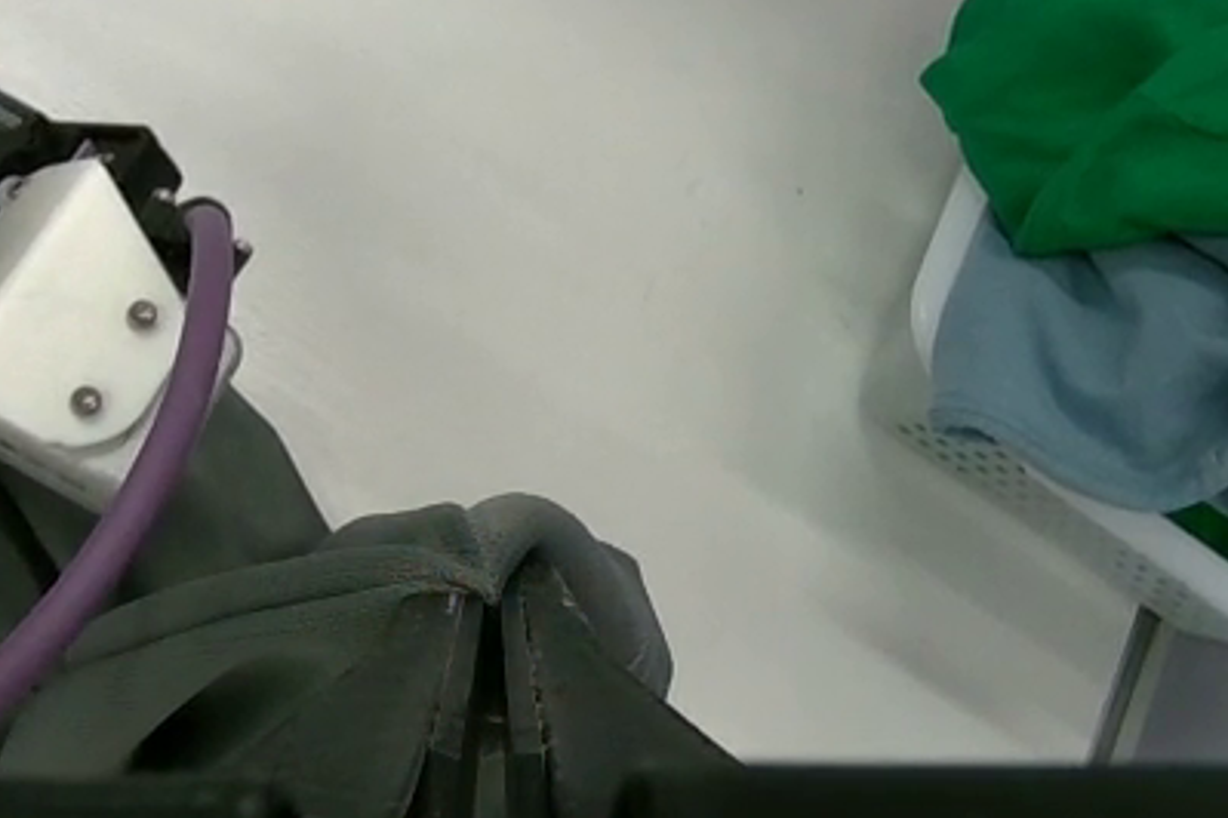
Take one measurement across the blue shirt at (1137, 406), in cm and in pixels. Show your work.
Actual size ≈ 8.7 cm
Endpoints: (1119, 510), (1168, 240)
Size in pixels = √((1168 − 1119)² + (510 − 240)²) = 274 px
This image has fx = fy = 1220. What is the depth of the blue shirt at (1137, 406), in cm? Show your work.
Depth = focal length × actual size / size in pixels = 1220 × 8.7 / 274 = 38.7 cm
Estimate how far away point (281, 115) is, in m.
0.477
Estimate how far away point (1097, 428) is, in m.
0.386
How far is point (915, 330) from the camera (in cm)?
40.7
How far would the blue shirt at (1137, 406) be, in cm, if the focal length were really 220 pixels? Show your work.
Depth = focal length × actual size / size in pixels = 220 × 8.7 / 274 = 7.0 cm
